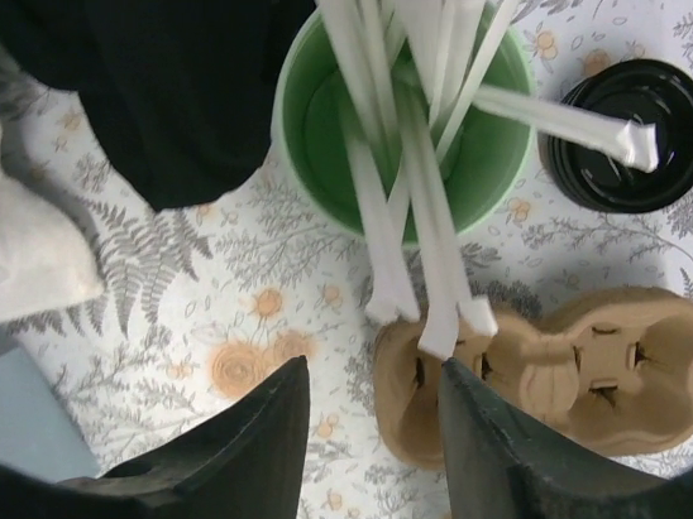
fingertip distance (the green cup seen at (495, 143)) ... 15.1 cm
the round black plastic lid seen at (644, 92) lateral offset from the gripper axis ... 16.6 cm to the right
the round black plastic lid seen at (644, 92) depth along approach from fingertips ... 23.1 cm
